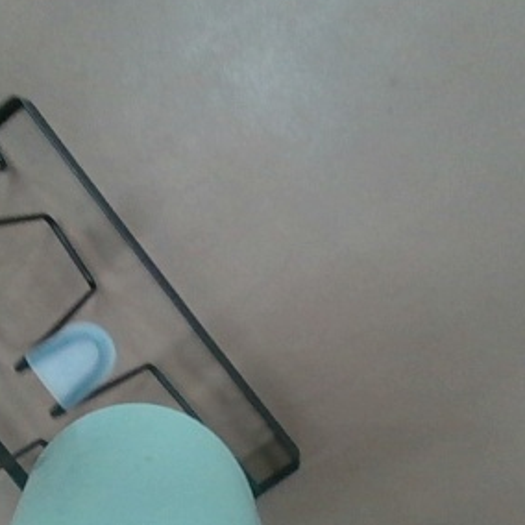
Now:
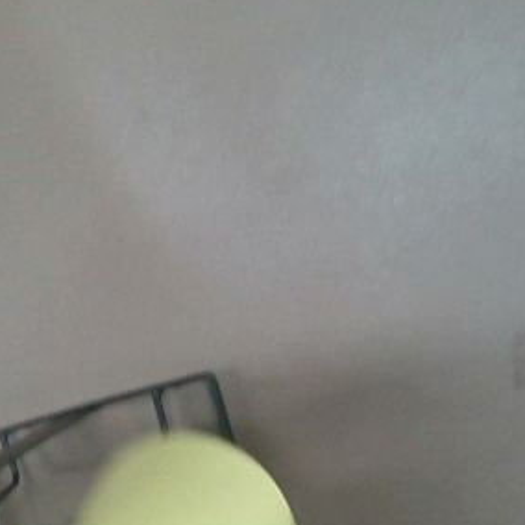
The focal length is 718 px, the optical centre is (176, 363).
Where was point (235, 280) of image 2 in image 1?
[9, 3]
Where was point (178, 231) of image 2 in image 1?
out of view
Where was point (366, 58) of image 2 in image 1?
out of view
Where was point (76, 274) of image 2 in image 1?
out of view
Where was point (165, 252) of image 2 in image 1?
out of view
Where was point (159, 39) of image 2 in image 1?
out of view
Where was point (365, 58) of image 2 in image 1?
out of view
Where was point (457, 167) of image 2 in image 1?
out of view
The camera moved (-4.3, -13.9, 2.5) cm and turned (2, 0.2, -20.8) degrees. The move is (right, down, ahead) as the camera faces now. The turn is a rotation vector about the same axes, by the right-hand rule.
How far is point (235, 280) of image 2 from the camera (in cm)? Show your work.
Same point in image 1: (9, 3)
Lens distortion: small
Without the rotation = (9, 3) rotated by (-2, -0.2, 20.8) degrees = (141, -2)
Parallax in y = -2 - 280 = -282 px
Pixels from centre = -2 - 363 = -365 px
Depth = (focal length * move down - pixels from centre * move ahead) / parallax = (718 * (-13.9) - (-365) * 2.5) / (-282) = (-9980.2 - (-912.5)) / (-282) = -9067.7 / (-282) = 32.2 cm
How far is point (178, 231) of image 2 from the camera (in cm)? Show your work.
Same point in image 1: out of view, so can't triangulate
Depth by eye ≈ 31.9 cm
